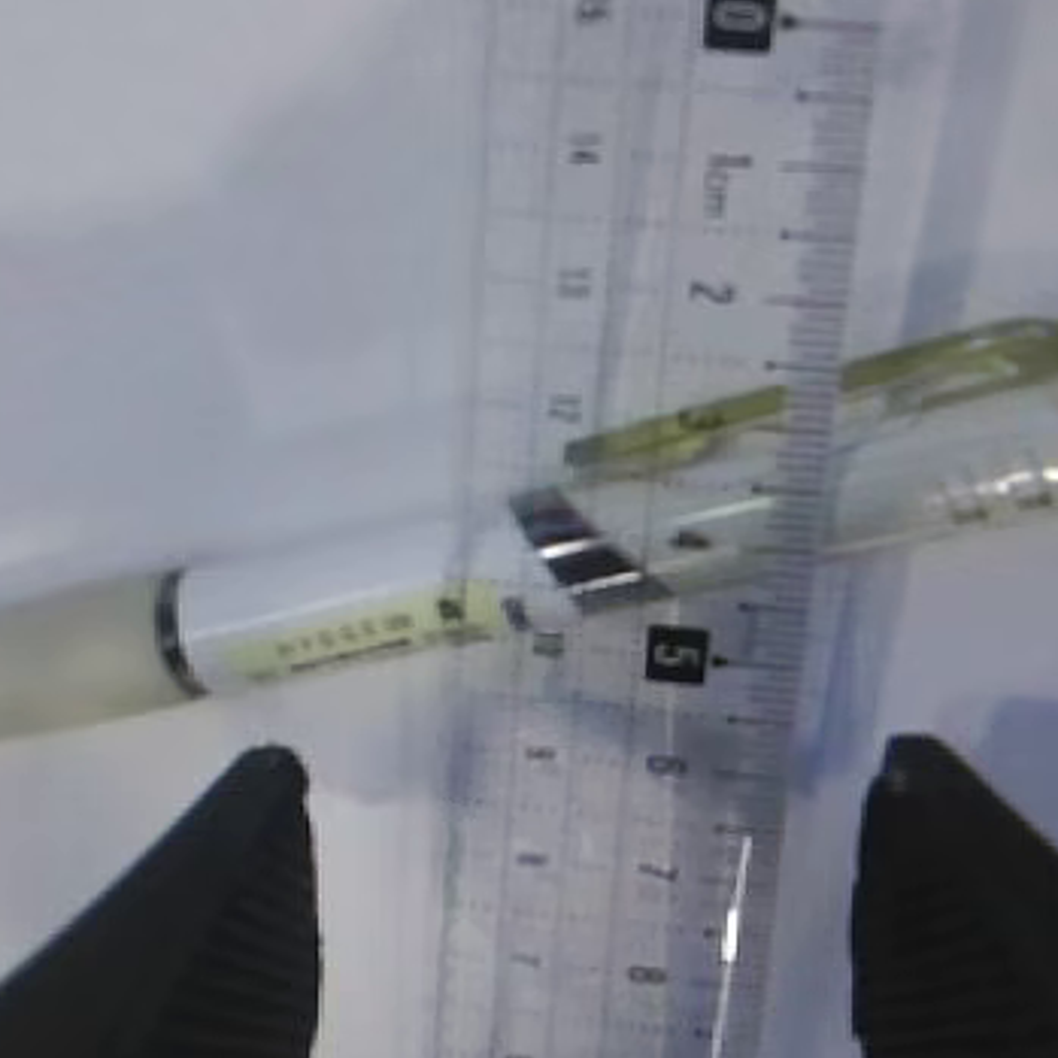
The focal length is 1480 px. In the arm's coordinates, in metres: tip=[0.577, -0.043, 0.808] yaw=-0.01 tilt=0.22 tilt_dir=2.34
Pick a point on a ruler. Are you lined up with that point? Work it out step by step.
Ruler: pixel (680, 92)
Spot straight below the gripper: (584, 748)
Error right in the image ≈ 0.006 m
Error up in the image ≈ 0.054 m
Image right, in the arm's axes = (cos(yaw), sin(yaw)) = (cos(-0.01), sin(-0.01)) = (1.000, -0.010)
Image up, in the arm's axes = (-sin(yaw), cos(yaw)) = (0.010, 1.000)
Move = error right · image right + error up · image up = 0.006 · (1.000, -0.010) + 0.054 · (0.010, 1.000) = (0.007, 0.054) m
New position = tip + move = (0.577, -0.043) + (0.007, 0.054) = (0.584, 0.011) m
Distance to move = √(0.007² + 0.054²) = 0.054 m
Lined up (within 0.02 m)? 0.054 ≥ 0.02, so no
